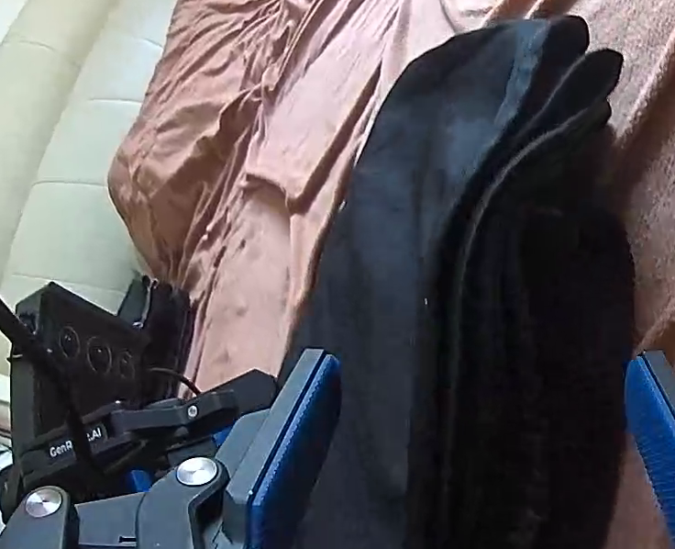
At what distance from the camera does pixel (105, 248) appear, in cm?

approximately 113.7 centimetres

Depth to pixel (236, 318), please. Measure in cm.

approximately 53.4 centimetres

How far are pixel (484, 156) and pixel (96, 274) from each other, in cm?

approximately 112.7 centimetres

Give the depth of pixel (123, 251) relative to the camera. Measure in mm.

approximately 1147 millimetres

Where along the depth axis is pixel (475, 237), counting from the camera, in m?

approximately 0.127 metres

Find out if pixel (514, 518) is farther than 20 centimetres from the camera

no

